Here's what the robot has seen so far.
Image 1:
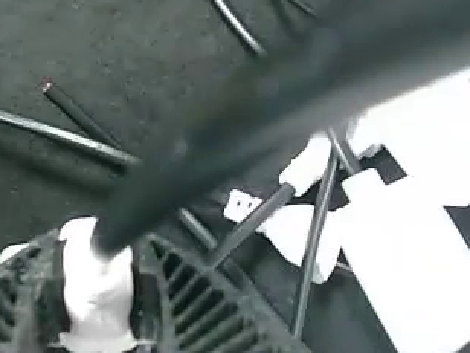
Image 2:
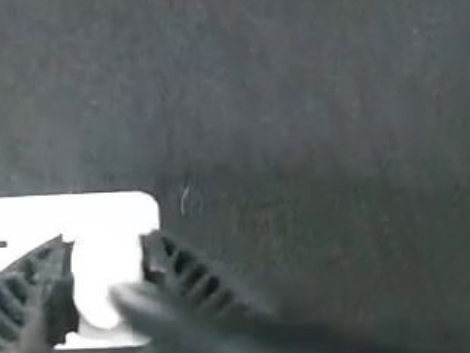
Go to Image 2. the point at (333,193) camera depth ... 197 mm.
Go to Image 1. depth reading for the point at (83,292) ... 120 mm.
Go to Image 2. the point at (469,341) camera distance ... 185 mm.
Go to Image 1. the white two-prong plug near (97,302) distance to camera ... 120 mm.
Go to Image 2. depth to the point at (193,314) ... 111 mm.
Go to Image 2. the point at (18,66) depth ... 210 mm.
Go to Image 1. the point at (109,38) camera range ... 262 mm.
